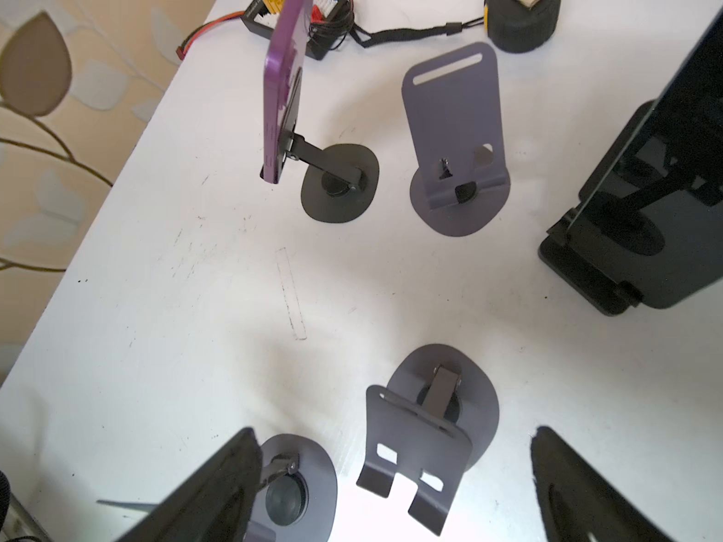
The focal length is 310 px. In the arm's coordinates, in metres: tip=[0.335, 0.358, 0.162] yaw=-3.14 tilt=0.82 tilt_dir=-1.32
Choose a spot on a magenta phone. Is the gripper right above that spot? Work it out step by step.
Magenta phone: pixel (286, 50)
Spot straight below the gripper: (425, 418)
Offset right in the image ≈ -0.048 m
Offset up in the image ≈ 0.152 m
Image right, in the arm's axes = (cos(yaw), sin(yaw)) = (cos(-3.14), sin(-3.14)) = (-1.000, -0.002)
Image up, in the arm's axes = (-sin(yaw), cos(yaw)) = (0.002, -1.000)
Move = offset right × image right + offset up × image up = -0.048 × (-1.000, -0.002) + 0.152 × (0.002, -1.000) = (0.048, -0.152) m
Goal = tip + move = (0.335, 0.358) + (0.048, -0.152) = (0.383, 0.206) m
Length of the move = √(0.048² + (-0.152)²) = 0.159 m
Lined up (within 0.02 m)? 0.159 ≥ 0.02, so no
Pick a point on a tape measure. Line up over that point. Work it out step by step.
Tape measure: pixel (519, 21)
Spot straight below the gripper: (425, 418)
Offset right in the image ≈ 0.083 m
Offset up in the image ≈ 0.293 m
Image right, in the arm's axes = (cos(yaw), sin(yaw)) = (cos(-3.14), sin(-3.14)) = (-1.000, -0.002)
Image up, in the arm's axes = (-sin(yaw), cos(yaw)) = (0.002, -1.000)
Move = offset right × image right + offset up × image up = 0.083 × (-1.000, -0.002) + 0.293 × (0.002, -1.000) = (-0.082, -0.293) m
Goal = tip + move = (0.335, 0.358) + (-0.082, -0.293) = (0.253, 0.065) m
Length of the move = √((-0.082)² + (-0.293)²) = 0.304 m
Lined up already (within 0.02 m)? 0.304 ≥ 0.02, so no
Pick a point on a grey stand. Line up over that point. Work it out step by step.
Grey stand: pixel (452, 104)
Spot straight below the gripper: (425, 418)
Offset right in the image ≈ 0.023 m
Offset up in the image ≈ 0.168 m
Image right, in the arm's axes = (cos(yaw), sin(yaw)) = (cos(-3.14), sin(-3.14)) = (-1.000, -0.002)
Image up, in the arm's axes = (-sin(yaw), cos(yaw)) = (0.002, -1.000)
Move = offset right × image right + offset up × image up = 0.023 × (-1.000, -0.002) + 0.168 × (0.002, -1.000) = (-0.023, -0.168) m
Goal = tip + move = (0.335, 0.358) + (-0.023, -0.168) = (0.312, 0.190) m
Length of the move = √((-0.023)² + (-0.168)²) = 0.170 m
Lined up already (within 0.02 m)? 0.170 ≥ 0.02, so no
